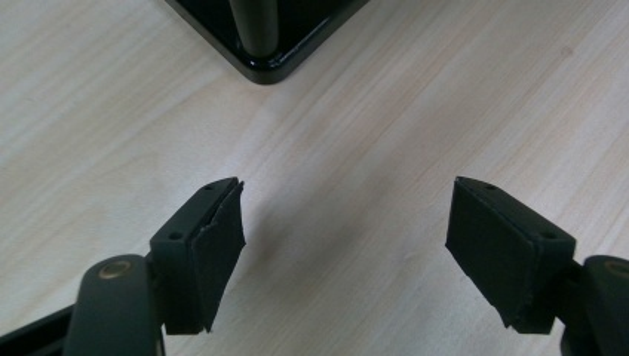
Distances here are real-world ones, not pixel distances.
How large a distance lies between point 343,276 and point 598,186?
0.125 meters

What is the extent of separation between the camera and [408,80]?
14.8cm

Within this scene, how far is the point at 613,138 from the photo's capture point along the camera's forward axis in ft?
0.496

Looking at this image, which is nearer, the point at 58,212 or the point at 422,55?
the point at 58,212

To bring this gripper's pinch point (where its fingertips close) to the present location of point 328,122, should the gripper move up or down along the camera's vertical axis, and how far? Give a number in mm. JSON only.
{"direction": "up", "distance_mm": 32}

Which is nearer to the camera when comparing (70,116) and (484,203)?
(484,203)

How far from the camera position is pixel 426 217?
139 mm

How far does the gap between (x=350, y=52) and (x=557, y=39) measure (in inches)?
4.08

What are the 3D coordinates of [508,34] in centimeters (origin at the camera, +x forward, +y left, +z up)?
(15.5, -9.4, 7.0)

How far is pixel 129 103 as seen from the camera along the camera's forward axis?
0.444ft

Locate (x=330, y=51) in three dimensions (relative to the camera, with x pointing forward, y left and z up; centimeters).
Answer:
(14.6, -0.7, 5.8)

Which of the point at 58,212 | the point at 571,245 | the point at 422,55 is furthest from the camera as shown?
the point at 422,55

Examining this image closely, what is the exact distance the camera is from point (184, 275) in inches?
2.61

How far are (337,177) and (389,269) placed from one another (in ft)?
0.145

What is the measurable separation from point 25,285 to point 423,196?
163 mm

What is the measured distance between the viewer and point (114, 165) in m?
0.131

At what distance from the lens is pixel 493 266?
0.259ft

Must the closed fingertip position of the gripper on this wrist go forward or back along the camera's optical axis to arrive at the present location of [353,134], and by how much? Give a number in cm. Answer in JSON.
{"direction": "forward", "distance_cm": 2.8}

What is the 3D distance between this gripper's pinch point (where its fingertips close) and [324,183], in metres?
0.026

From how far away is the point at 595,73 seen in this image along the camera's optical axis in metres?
0.156

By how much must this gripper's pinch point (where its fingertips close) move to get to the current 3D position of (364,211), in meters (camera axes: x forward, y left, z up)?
(0.024, -0.011, -0.007)

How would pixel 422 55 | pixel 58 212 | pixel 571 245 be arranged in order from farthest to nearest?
pixel 422 55 → pixel 58 212 → pixel 571 245

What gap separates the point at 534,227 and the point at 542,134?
10.3 centimetres

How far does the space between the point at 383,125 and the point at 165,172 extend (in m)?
0.095

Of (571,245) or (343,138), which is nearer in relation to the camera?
(571,245)

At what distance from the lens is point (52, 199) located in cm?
12.8

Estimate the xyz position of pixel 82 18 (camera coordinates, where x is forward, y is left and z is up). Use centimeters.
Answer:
(13.9, 10.1, 6.9)
